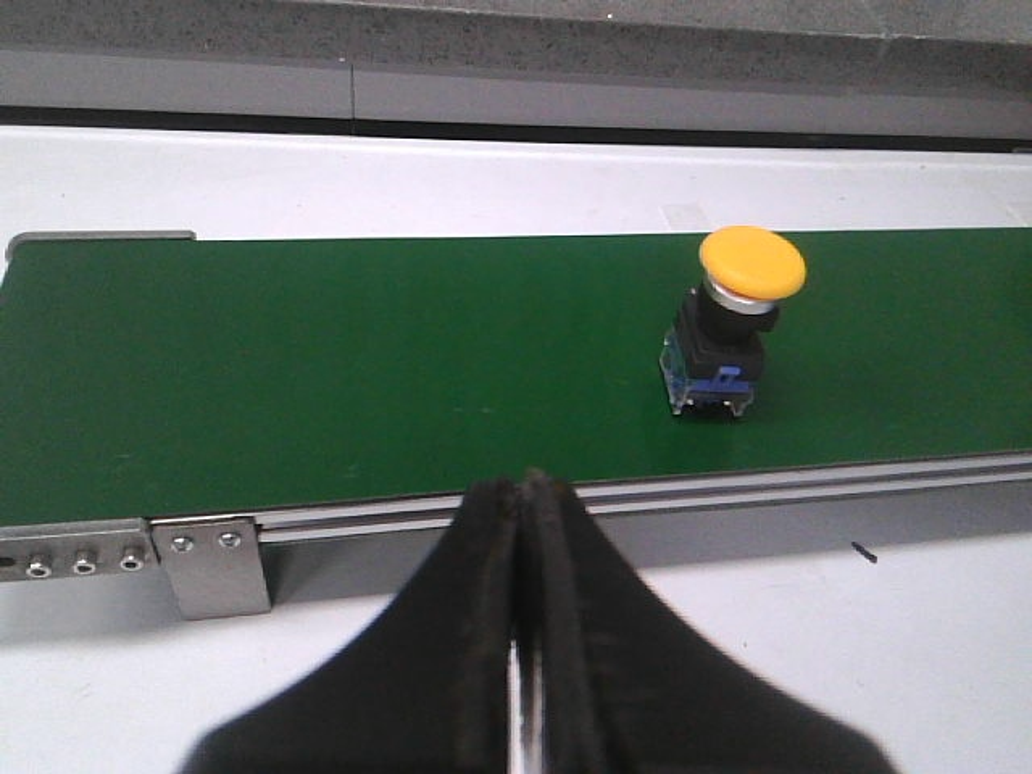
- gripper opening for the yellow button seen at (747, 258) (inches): 1.5
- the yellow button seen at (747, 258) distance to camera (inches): 11.3
